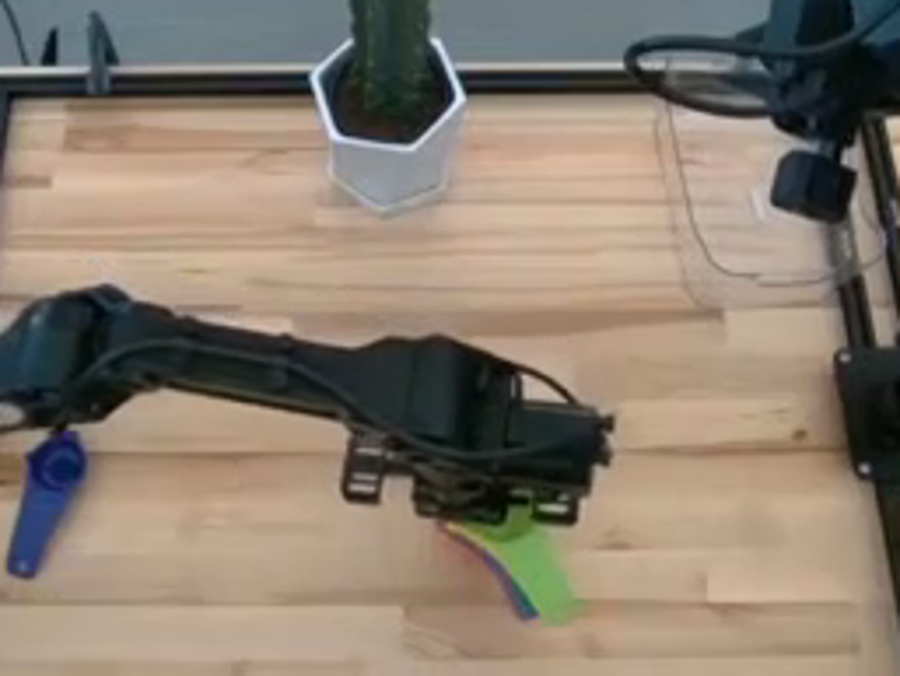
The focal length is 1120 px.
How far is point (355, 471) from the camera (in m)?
0.862
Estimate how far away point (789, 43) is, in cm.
57.4
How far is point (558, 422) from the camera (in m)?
0.726
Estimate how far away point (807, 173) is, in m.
0.619
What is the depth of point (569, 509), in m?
0.818
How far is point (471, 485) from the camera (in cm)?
79.4
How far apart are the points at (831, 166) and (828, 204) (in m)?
0.022
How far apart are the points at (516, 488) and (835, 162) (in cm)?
35.1
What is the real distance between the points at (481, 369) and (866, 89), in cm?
29.7
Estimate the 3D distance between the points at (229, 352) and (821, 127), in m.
0.378
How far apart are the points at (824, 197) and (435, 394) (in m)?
0.254
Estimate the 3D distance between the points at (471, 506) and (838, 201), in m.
0.352
